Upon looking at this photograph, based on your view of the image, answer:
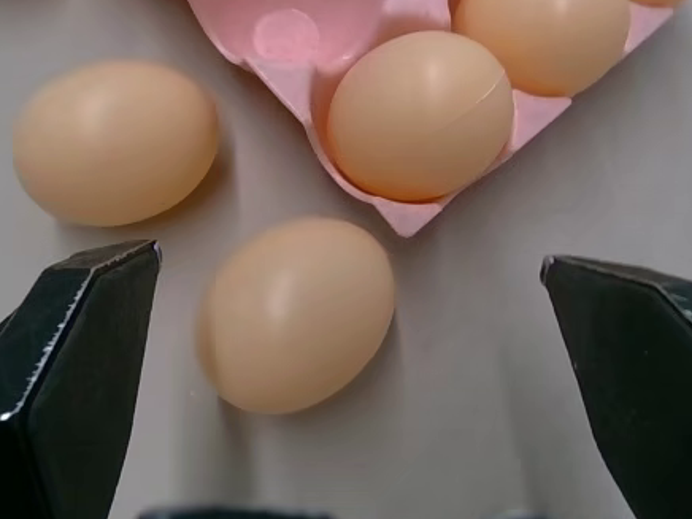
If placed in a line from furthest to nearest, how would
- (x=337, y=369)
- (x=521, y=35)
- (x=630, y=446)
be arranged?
(x=521, y=35), (x=337, y=369), (x=630, y=446)

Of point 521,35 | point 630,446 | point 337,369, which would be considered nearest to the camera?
point 630,446

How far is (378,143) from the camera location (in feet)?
0.450

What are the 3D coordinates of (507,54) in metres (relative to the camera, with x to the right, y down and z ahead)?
(0.038, -0.049, 0.149)

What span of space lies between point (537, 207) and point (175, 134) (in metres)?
0.095

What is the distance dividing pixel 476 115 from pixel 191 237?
7.4 centimetres

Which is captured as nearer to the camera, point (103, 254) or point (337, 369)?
point (103, 254)

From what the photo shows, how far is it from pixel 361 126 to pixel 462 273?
4.7cm

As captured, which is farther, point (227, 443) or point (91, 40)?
point (91, 40)

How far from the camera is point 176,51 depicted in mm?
175

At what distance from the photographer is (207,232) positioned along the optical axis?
15.6 cm

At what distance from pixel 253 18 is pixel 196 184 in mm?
50

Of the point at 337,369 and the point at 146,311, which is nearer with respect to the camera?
the point at 146,311

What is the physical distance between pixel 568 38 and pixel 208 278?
0.334 ft

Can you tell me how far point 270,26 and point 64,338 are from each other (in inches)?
4.84

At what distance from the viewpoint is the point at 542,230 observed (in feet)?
0.544

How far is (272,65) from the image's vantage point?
14.2cm

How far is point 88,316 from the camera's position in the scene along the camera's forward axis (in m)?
0.067

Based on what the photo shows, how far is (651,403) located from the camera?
78mm

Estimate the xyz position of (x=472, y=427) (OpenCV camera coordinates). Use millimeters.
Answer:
(28, 38, 146)

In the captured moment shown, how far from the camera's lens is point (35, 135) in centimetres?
12.9

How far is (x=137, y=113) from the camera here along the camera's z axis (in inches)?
5.19

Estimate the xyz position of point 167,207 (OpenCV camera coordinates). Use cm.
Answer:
(-4.1, -1.2, 14.1)
